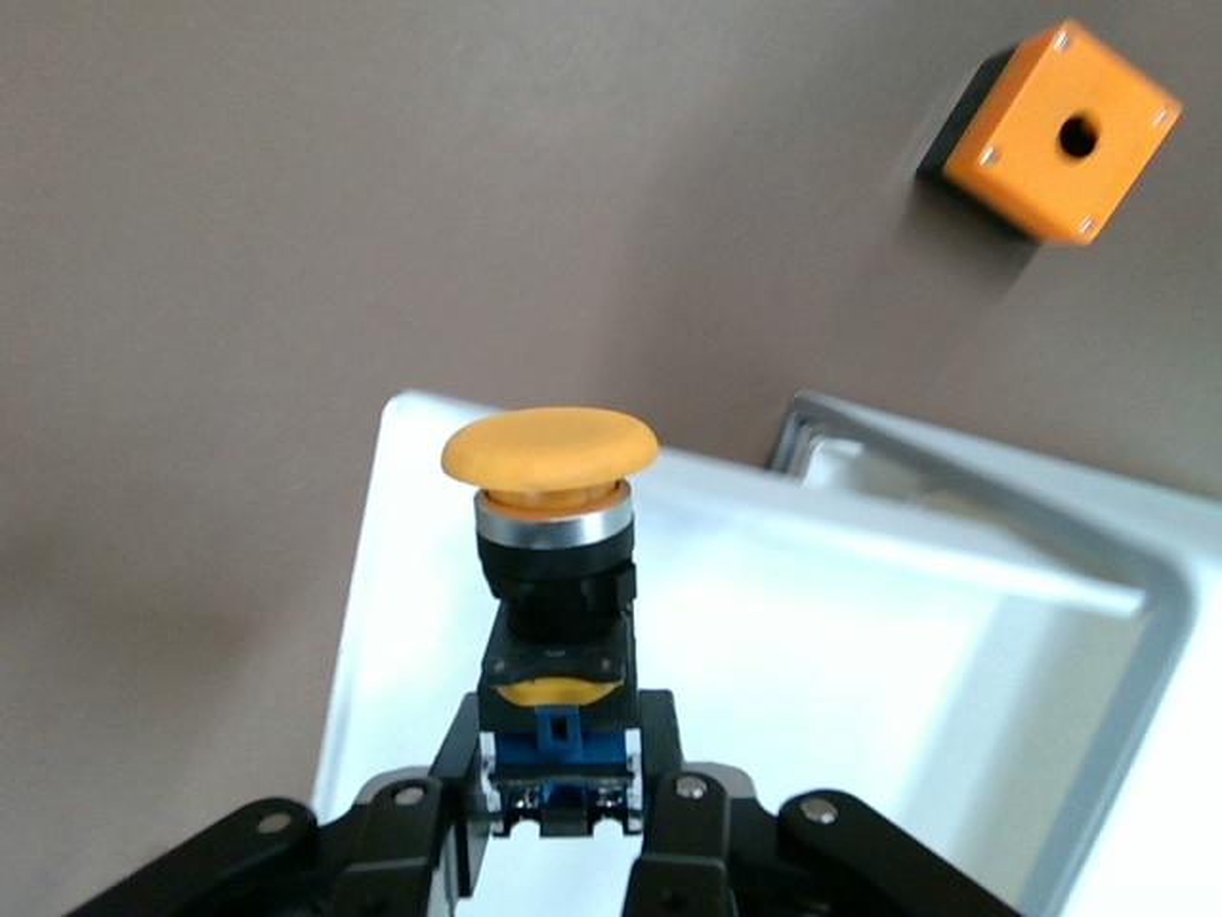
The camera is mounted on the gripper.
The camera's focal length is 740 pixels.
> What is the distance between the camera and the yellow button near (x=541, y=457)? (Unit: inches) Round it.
5 in.
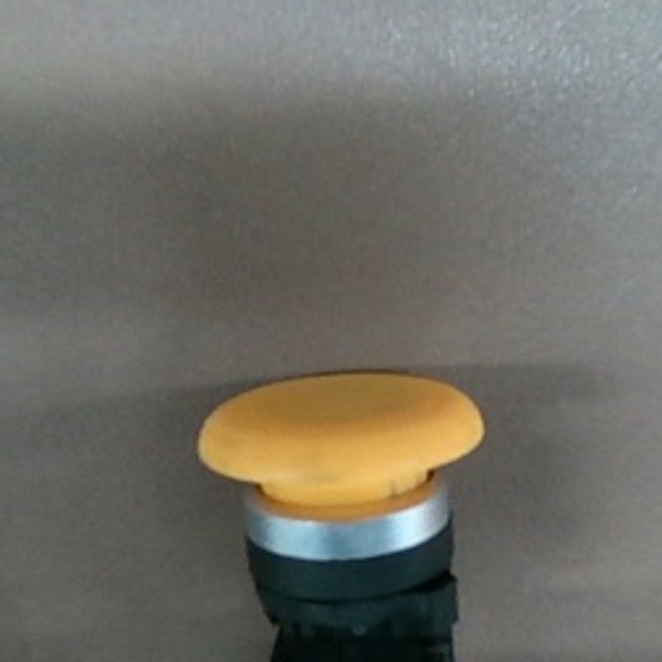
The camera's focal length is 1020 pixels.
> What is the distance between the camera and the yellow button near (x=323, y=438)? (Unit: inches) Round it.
5 in.
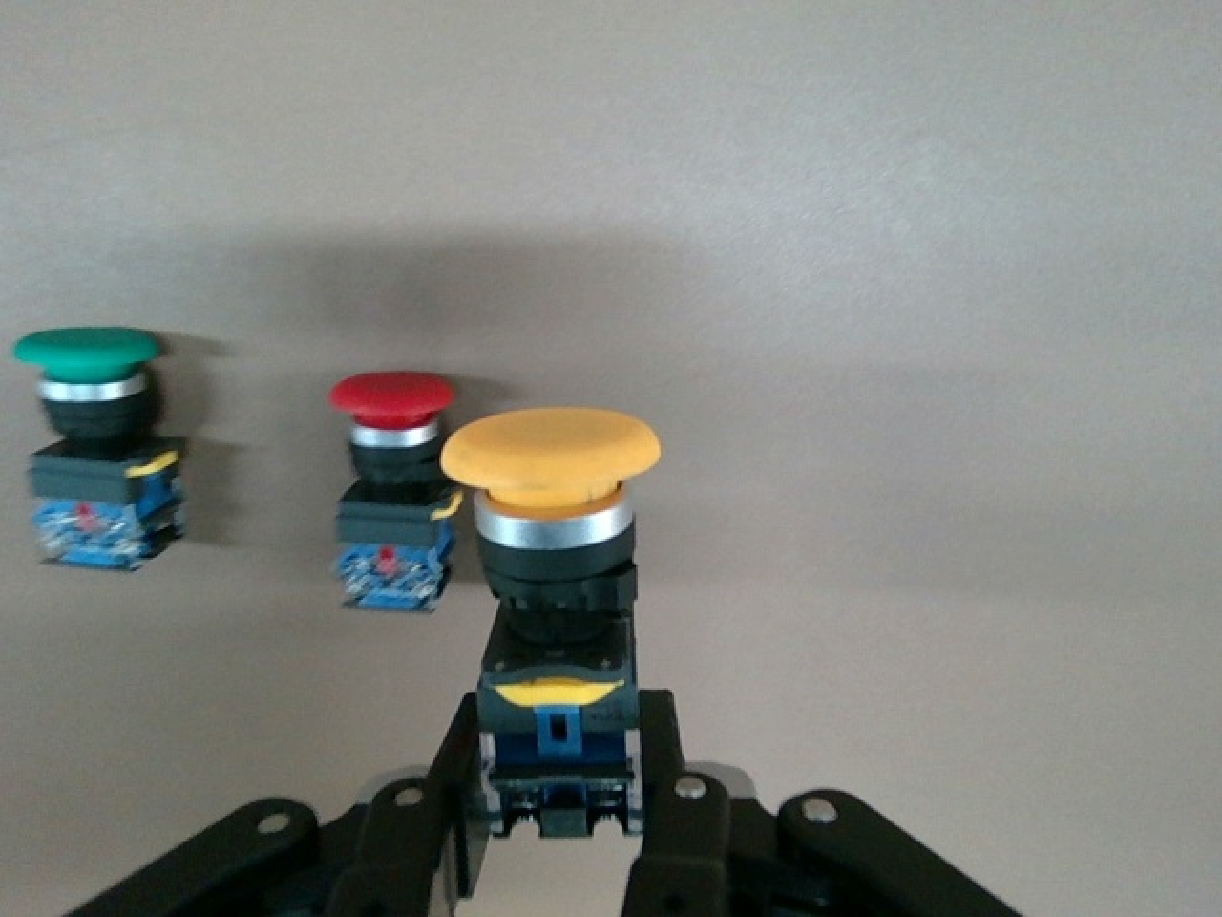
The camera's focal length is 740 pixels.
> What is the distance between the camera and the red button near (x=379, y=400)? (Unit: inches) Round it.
9 in.
